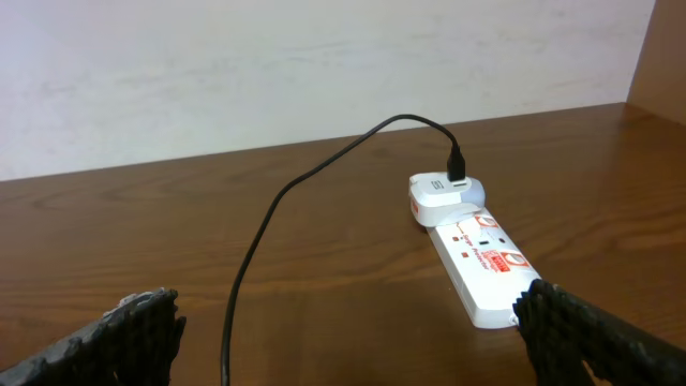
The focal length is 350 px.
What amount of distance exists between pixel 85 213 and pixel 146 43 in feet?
0.872

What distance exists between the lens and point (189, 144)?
60.2 cm

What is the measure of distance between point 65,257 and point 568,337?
1.642 feet

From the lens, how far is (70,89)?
1.772ft

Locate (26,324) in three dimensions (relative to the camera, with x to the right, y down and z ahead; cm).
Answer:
(-29.6, 12.6, 32.6)

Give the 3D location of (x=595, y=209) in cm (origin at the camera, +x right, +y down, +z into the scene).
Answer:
(28.2, 2.0, 38.0)

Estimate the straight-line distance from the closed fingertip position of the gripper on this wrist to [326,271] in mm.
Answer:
250

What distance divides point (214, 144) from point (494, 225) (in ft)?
1.542

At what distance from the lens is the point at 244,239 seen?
39.8cm

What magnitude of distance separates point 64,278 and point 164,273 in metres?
0.117

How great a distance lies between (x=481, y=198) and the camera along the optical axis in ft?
1.151

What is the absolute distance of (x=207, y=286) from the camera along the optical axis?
34.1 centimetres

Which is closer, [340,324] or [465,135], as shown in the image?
[340,324]

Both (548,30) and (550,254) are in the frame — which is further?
(548,30)

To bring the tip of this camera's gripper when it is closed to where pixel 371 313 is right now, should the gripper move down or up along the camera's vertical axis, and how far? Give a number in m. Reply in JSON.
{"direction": "down", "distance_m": 0.068}

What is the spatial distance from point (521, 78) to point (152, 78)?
0.608 metres

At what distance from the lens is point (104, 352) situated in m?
0.069

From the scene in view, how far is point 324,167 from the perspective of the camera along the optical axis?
52.3cm

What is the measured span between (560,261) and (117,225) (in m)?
0.516

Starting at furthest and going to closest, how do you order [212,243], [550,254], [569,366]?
[212,243], [550,254], [569,366]

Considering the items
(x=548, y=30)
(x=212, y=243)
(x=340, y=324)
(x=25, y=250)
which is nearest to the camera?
(x=340, y=324)

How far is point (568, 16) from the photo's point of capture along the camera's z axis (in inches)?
21.49

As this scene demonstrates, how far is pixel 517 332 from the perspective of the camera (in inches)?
10.36

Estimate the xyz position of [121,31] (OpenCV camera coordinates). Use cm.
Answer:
(-32.2, -23.6, 50.8)

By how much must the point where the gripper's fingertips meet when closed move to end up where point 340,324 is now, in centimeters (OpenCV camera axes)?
(0.1, 7.5, 19.2)

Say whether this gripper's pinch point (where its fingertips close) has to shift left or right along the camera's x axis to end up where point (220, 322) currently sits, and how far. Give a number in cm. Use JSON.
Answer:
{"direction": "left", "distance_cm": 10.4}
